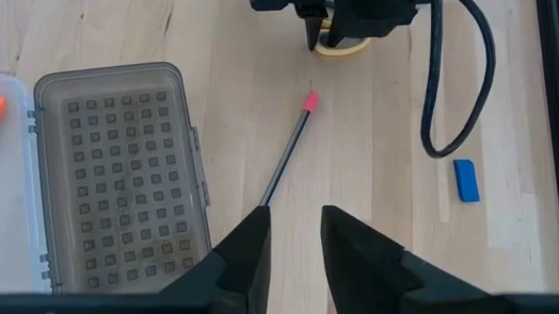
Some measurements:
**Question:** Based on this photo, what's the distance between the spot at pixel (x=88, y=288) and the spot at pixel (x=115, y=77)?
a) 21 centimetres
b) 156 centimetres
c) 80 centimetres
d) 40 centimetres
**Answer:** a) 21 centimetres

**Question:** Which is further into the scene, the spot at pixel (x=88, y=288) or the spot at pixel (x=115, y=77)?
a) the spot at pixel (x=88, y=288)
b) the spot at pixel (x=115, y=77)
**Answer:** b) the spot at pixel (x=115, y=77)

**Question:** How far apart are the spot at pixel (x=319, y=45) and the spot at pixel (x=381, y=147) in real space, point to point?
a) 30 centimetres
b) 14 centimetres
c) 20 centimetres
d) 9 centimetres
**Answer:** b) 14 centimetres

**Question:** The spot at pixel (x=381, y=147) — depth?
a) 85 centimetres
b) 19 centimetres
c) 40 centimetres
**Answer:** c) 40 centimetres

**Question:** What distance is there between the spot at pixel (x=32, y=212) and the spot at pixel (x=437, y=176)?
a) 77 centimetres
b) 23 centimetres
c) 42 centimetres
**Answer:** c) 42 centimetres

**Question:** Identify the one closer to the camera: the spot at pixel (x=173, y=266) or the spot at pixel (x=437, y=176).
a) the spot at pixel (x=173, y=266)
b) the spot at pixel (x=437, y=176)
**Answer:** a) the spot at pixel (x=173, y=266)

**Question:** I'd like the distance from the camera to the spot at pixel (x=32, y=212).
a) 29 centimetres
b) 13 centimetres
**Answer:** a) 29 centimetres

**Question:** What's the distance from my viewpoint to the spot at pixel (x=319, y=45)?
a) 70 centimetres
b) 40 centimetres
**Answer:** b) 40 centimetres

